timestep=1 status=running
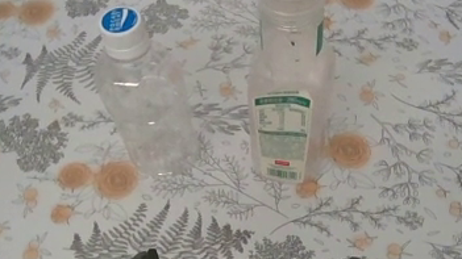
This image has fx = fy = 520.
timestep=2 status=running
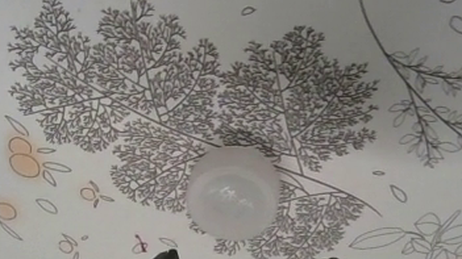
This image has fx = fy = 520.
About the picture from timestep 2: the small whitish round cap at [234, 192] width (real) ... 32 mm.
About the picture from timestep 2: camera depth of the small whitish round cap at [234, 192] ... 176 mm.
